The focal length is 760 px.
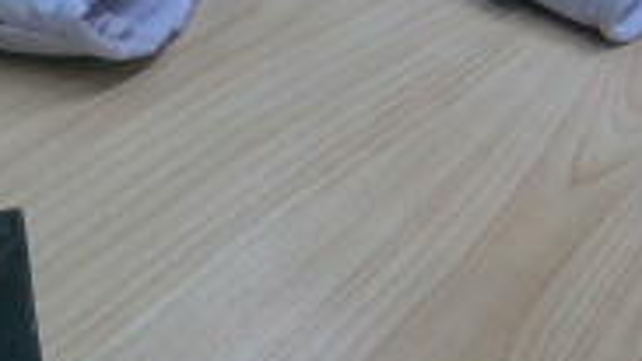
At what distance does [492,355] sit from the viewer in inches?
6.26

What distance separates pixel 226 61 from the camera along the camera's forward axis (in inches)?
9.66

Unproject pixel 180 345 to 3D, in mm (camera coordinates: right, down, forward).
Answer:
(-29, 34, 156)

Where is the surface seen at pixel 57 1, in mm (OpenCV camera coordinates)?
(-71, -48, 210)

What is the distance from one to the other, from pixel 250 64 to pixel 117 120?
0.049 meters

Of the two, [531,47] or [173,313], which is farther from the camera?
[531,47]

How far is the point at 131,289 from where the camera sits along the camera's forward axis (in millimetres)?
168

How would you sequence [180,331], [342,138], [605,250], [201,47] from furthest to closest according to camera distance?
[201,47] → [342,138] → [605,250] → [180,331]

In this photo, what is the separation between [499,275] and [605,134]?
75mm

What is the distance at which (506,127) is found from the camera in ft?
0.742

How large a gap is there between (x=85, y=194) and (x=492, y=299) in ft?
0.336

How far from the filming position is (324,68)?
247 millimetres

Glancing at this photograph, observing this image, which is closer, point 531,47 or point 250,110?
point 250,110

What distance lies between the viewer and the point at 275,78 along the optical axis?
240 mm

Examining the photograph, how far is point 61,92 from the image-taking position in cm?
22.7

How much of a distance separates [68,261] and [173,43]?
10.2 cm

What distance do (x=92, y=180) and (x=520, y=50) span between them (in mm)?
151

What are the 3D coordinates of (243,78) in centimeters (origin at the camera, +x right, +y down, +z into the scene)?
(-2.4, -3.1, 23.9)

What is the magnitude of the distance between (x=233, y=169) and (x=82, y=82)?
63 mm

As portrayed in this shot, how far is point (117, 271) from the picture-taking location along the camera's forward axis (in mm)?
171

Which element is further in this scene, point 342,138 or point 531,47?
point 531,47

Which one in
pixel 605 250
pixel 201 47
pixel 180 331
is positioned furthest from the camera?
pixel 201 47

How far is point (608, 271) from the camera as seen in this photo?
181mm
